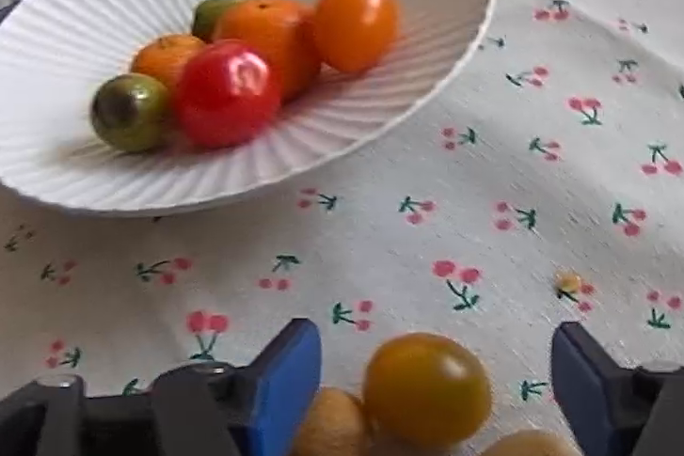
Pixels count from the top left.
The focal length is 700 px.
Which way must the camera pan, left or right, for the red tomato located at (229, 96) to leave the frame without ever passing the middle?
right

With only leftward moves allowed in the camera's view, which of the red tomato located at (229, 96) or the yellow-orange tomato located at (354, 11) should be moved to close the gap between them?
the yellow-orange tomato

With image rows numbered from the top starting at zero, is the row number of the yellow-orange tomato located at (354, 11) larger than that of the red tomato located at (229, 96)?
no

